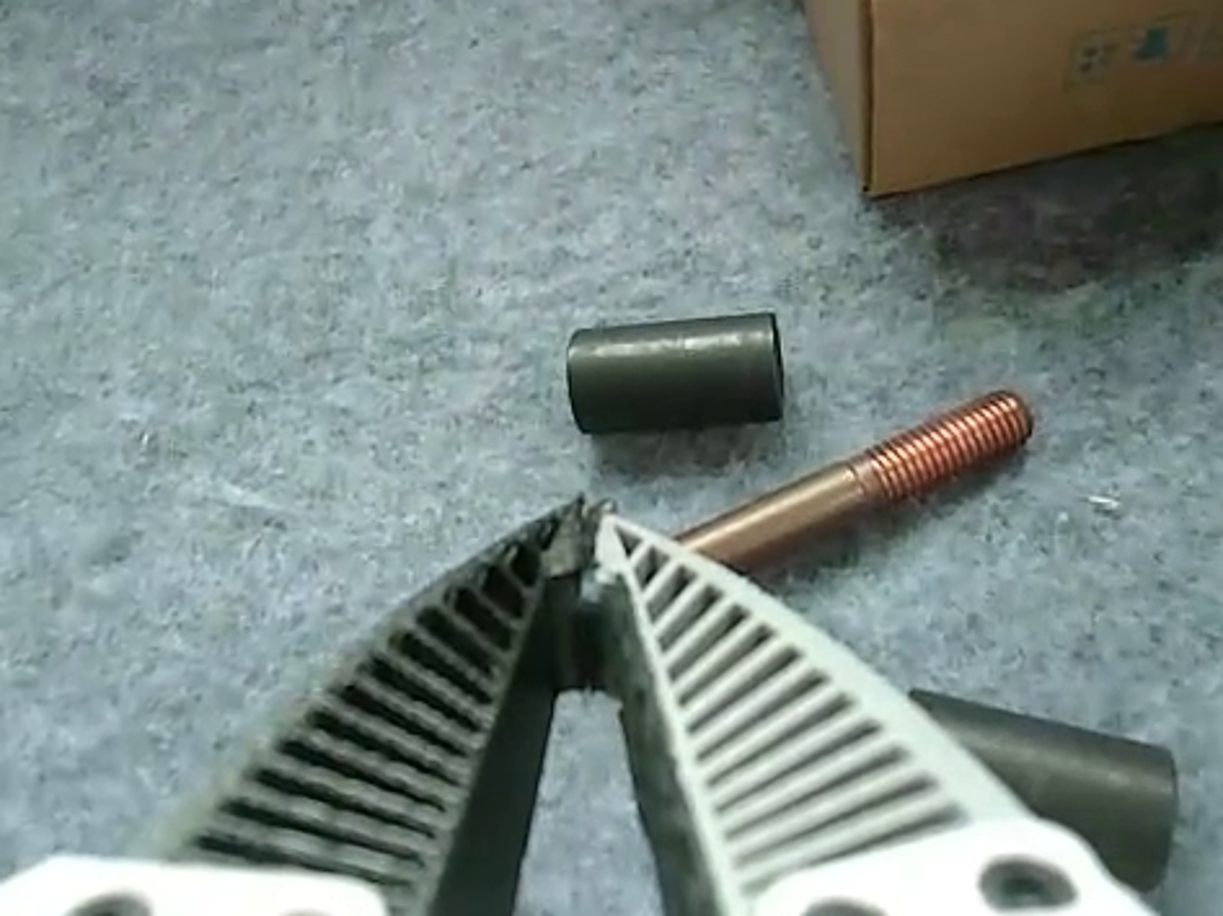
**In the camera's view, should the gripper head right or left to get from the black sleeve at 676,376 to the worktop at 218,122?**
left

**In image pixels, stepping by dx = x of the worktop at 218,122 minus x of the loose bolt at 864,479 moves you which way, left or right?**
left

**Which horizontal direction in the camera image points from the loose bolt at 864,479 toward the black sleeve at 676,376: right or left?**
left

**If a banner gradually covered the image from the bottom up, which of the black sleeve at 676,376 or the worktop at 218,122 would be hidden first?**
the black sleeve

